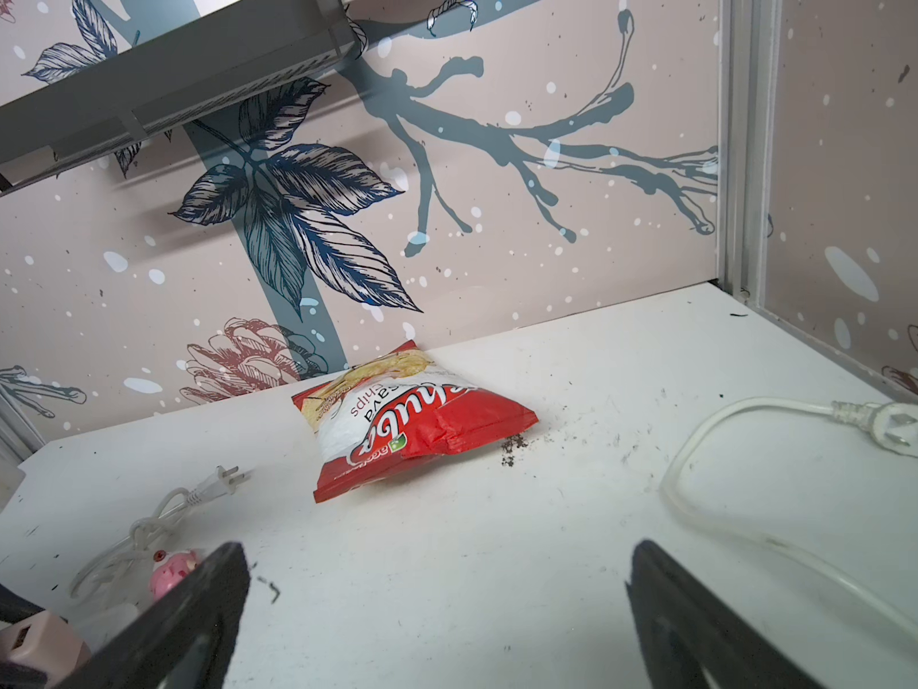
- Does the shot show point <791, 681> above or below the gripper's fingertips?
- below
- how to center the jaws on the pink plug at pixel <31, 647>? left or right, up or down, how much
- left 8.6 inches and down 5.8 inches
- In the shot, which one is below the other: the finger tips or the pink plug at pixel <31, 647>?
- the pink plug at pixel <31, 647>
